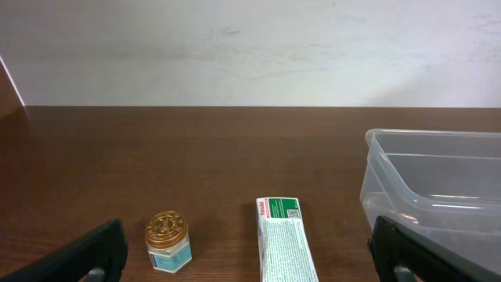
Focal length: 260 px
Pushing the jar leftward: does that bring it nearer the image centre? no
From the camera's point of view, which way should the gripper move to get away from the jar, right or left? right
